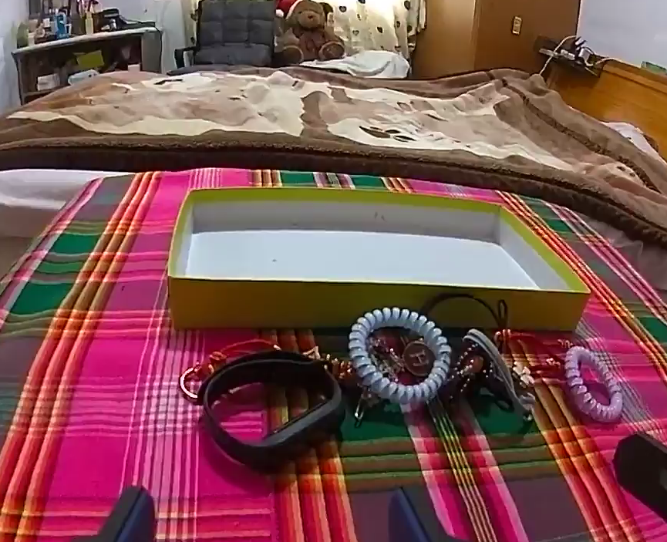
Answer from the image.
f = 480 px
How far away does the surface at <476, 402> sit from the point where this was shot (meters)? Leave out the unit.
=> 0.240
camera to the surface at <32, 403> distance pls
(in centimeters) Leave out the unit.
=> 19.4
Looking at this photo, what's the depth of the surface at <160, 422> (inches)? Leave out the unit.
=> 7.8
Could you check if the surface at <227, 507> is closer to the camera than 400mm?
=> yep
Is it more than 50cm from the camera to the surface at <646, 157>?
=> yep
